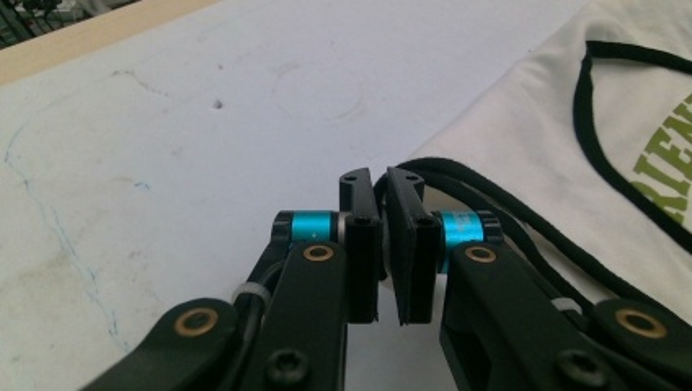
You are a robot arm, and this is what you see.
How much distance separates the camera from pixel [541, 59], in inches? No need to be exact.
Approx. 8 in.
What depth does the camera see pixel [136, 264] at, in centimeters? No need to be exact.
Approx. 14 cm.
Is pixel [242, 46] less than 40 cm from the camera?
Yes.
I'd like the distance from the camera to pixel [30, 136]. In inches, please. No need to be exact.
Approx. 7 in.
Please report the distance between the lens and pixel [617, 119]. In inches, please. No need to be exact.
Approx. 8 in.
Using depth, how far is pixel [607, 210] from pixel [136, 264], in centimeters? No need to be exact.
Approx. 20 cm.
